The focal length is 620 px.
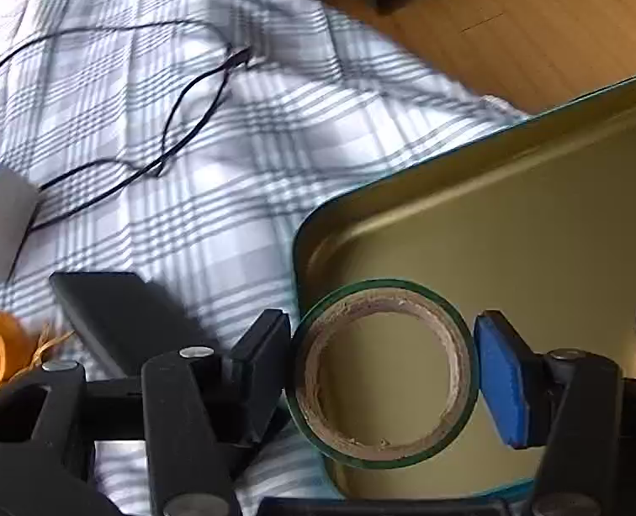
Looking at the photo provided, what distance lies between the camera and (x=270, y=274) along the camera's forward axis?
40.5 centimetres

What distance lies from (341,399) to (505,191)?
161mm

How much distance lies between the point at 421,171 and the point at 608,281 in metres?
0.133

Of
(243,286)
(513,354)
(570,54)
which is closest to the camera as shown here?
(513,354)

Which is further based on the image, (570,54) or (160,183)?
(570,54)

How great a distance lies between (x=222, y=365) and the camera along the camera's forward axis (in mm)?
108

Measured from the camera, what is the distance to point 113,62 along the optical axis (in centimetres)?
65.5

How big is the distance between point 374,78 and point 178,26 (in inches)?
9.26

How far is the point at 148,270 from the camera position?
44.8 cm

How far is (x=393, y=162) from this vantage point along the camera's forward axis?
465mm

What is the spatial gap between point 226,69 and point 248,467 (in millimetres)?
357

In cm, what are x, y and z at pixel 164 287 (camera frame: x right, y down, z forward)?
(-10.7, 2.2, 43.1)

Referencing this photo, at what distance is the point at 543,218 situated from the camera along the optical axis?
0.357m

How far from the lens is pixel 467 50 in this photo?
104.2cm

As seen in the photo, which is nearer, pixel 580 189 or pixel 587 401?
pixel 587 401

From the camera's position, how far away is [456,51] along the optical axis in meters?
1.049

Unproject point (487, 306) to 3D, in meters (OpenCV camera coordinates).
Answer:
(0.093, 0.028, 0.341)

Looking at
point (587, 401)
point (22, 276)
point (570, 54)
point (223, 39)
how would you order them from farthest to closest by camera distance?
point (570, 54) > point (223, 39) > point (22, 276) > point (587, 401)

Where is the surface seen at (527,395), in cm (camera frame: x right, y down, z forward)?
(3.4, 2.4, 9.9)

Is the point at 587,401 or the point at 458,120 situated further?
the point at 458,120

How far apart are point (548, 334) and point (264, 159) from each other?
25.9cm

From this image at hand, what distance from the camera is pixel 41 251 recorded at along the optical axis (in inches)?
20.44

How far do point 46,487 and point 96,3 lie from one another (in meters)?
0.839
